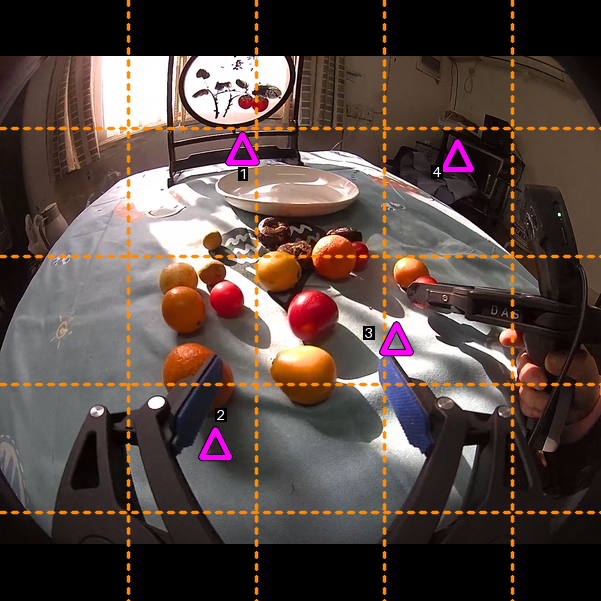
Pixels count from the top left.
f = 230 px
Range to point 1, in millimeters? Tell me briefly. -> The camera is 526 mm from point 1.
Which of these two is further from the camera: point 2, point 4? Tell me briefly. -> I think point 4.
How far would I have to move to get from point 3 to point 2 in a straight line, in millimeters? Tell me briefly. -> It comes to 163 mm.
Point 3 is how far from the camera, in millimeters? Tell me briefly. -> Depth: 186 mm.
